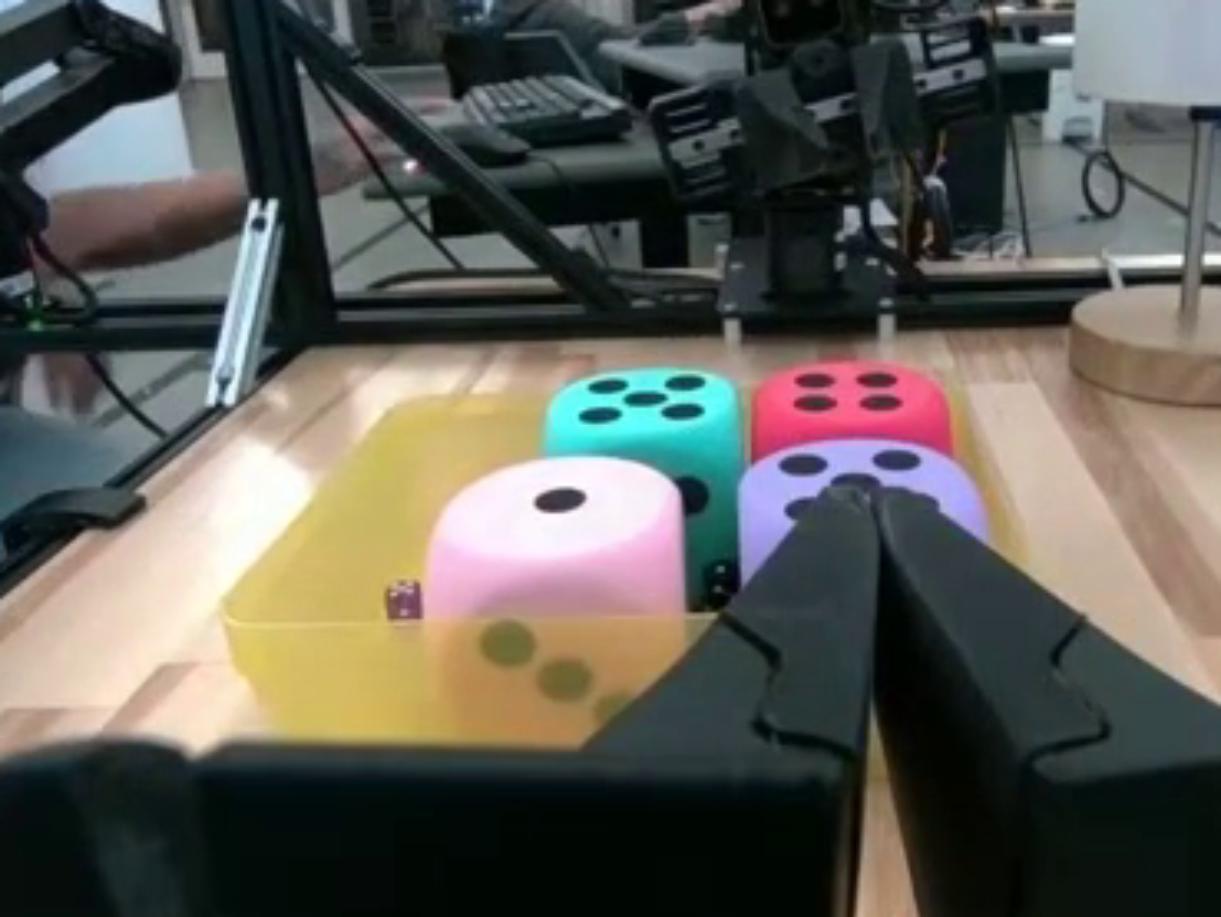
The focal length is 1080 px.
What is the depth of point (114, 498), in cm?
53.2
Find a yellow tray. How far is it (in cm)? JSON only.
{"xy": [474, 683], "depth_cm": 32.7}
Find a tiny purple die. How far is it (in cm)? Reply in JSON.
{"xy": [835, 461], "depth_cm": 37.4}
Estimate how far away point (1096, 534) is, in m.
0.49
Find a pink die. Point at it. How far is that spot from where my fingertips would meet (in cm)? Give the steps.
Where the fingertips would meet: at (872, 529), depth ≈ 10.9 cm
Pink die: at (554, 544), depth ≈ 33.0 cm
Forward = object depth - fingertip depth = 33.0 - 10.9 = 22.1 cm
Right of the fingertips ≈ -7.6 cm
Down from the fingertips ≈ 4.3 cm
Distance = √(forward² + right² + down²) = √(22.1² + (-7.6)² + 4.3²) = 23.8 cm
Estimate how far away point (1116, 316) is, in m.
0.68
